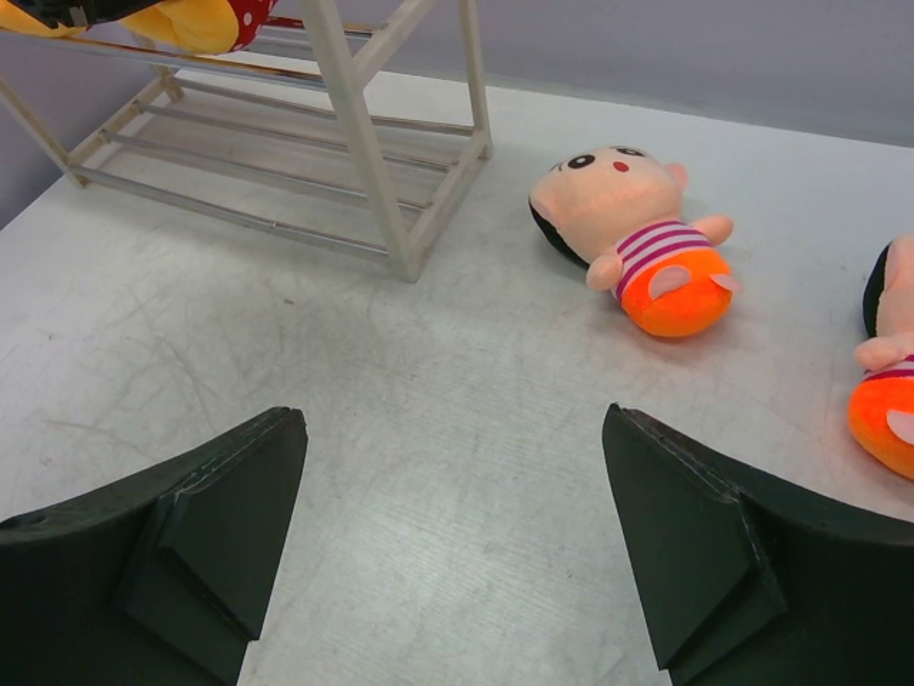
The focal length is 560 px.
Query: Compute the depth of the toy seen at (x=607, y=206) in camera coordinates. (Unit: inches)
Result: roughly 16.2 inches
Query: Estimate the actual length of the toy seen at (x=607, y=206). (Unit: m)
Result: roughly 0.161 metres
